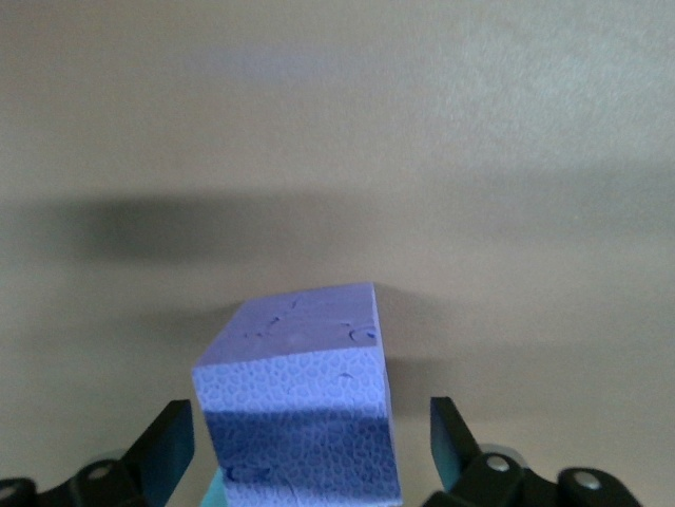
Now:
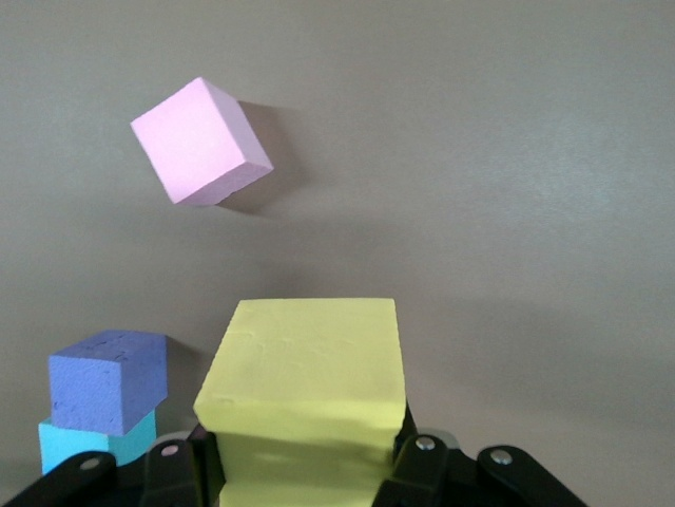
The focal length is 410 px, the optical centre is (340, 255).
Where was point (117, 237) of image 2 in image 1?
[236, 84]
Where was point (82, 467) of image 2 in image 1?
on the gripper
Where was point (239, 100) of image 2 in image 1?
out of view
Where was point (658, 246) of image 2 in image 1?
out of view
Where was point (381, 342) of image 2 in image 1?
moved
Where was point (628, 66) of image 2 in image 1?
out of view
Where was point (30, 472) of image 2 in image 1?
out of view
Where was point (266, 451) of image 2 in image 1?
moved
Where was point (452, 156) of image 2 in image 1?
out of view
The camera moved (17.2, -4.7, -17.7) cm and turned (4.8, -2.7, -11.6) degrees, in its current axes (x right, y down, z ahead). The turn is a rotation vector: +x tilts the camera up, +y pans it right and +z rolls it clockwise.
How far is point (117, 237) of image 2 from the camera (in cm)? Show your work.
Match in image 1: (236, 84)
Lens distortion: small
With the camera's turn undone = (236, 84) rotated by (-4.8, 2.7, 11.6) degrees = (291, 110)
Disparity in x = 291 − 117 = 174 px
Pixels from centre = 291 − 340 = -49 px
Depth = (focal length × move right − pixels from centre × move ahead) / disparity = (410 × 17.2 − (-49) × (-17.7)) / 174 = (7052 − 867.3) / 174 = 6184.7 / 174 = 35.5 cm
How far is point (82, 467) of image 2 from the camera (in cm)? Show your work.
Match in image 1: it moves with the camera, so can't triangulate
Depth ≈ 10.2 cm
